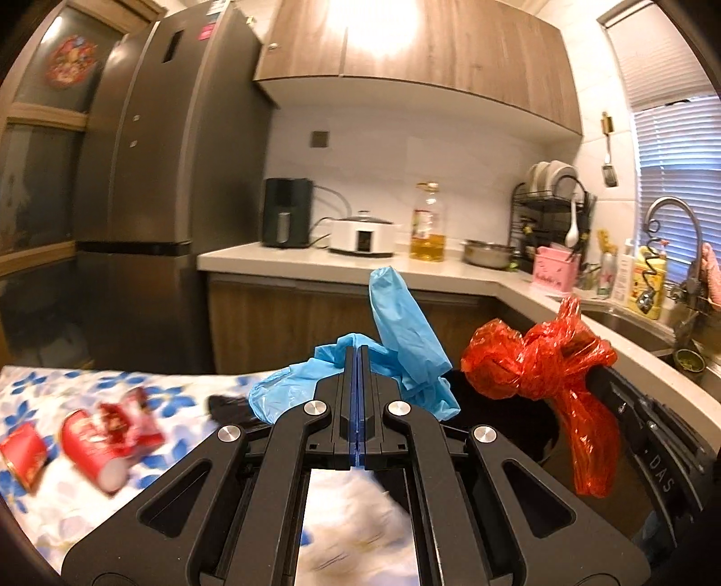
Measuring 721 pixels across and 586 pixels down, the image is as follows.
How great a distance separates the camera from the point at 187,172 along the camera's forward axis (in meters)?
0.66

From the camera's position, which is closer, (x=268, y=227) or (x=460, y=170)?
(x=268, y=227)

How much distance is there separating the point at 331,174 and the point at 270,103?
1.691 ft

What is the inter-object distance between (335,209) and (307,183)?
0.22 meters

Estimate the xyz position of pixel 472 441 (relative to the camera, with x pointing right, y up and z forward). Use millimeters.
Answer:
(32, -44, 64)

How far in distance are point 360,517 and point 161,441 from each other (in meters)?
0.26

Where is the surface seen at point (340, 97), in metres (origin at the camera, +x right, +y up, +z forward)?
(-0.079, 0.888, 1.060)

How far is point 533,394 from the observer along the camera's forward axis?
5.28 inches

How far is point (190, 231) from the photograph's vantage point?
0.74 metres

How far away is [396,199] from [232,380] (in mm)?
1112

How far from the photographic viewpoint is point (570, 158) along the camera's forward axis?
97.5 cm

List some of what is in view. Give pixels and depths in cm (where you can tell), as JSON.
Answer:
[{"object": "blue glove", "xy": [397, 347], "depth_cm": 13.2}, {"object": "torn red wrapper", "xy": [139, 416], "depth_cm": 21.7}, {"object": "dark scrap", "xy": [225, 405], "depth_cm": 30.7}, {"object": "bench", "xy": [59, 504]}]

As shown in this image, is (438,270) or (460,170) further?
(460,170)

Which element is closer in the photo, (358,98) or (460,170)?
(358,98)

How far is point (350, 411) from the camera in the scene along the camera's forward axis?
0.09m

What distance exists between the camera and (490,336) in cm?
15.1

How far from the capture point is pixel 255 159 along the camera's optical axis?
3.692 ft

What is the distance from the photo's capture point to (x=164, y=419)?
291 mm
